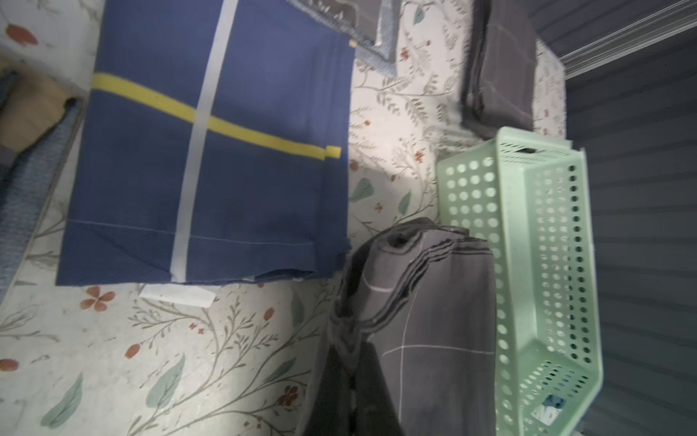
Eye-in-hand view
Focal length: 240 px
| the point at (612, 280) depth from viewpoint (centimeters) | 51.7 |
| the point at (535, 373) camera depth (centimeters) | 38.3 |
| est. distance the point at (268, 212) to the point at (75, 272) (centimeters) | 10.3 |
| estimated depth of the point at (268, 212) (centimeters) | 18.3 |
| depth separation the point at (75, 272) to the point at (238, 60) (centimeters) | 4.8 |
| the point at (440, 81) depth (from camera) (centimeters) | 32.2 |
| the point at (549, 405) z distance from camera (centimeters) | 33.1 |
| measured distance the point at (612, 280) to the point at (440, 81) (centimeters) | 56.4 |
